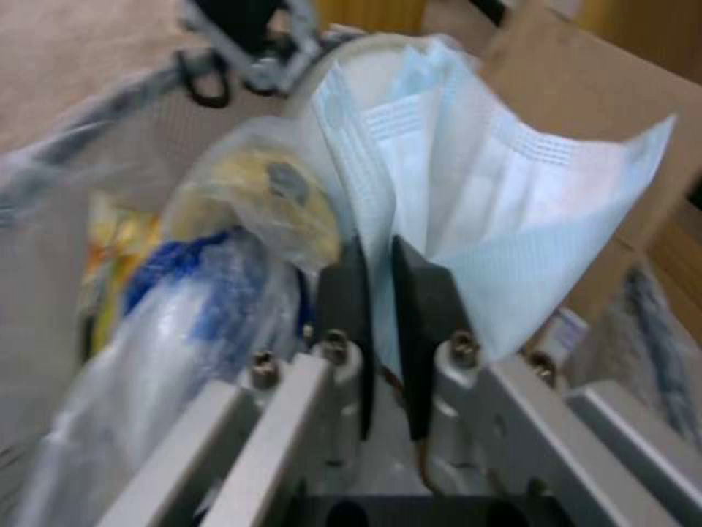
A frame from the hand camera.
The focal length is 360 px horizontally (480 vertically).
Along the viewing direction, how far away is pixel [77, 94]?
0.714 m
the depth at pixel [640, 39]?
0.319 m
